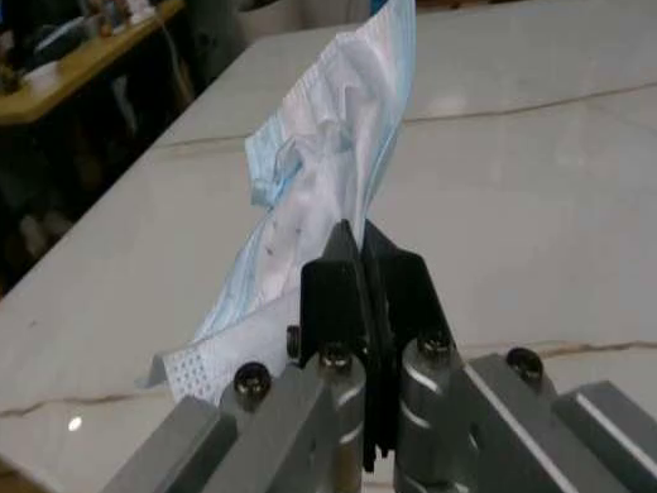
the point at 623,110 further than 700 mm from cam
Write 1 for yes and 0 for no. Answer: 0
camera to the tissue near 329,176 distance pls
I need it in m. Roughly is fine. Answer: ~0.16 m
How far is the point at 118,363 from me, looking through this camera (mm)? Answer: ~409 mm
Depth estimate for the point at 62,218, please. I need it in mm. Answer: ~1891 mm
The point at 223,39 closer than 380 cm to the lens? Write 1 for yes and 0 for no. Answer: 1
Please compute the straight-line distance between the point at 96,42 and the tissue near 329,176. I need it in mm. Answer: ~1767 mm
